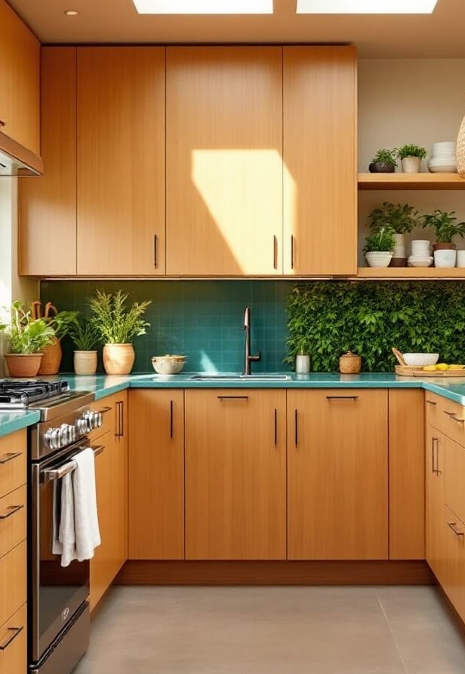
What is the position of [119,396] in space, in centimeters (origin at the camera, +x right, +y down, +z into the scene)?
(-50, 26, 405)

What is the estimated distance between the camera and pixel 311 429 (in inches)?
163

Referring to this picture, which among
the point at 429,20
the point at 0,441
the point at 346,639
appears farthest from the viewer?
the point at 429,20

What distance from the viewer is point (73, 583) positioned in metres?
3.06

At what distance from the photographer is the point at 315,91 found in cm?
442

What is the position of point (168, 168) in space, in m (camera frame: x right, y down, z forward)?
(-0.32, -0.84, 4.47)

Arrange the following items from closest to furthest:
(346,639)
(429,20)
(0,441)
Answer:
(0,441), (346,639), (429,20)

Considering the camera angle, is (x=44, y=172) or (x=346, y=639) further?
(x=44, y=172)

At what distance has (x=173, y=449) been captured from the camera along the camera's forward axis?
165 inches

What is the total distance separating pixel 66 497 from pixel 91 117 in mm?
2265

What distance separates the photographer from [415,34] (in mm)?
4286

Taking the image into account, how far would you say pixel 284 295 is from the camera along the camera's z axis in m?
4.82

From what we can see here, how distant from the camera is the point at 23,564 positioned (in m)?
2.62

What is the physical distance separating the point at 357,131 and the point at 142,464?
2015 mm

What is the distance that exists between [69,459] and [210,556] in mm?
1418

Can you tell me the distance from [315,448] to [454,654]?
1.20m

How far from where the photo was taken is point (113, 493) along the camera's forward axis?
3.92 meters

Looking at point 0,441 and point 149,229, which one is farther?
point 149,229

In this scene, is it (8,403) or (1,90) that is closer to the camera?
(8,403)

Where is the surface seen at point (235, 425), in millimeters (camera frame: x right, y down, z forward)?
(14, 412, 4180)

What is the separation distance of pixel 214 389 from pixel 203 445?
265 millimetres

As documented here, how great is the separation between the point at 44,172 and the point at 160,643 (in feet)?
7.60

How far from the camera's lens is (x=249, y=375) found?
4.73 m
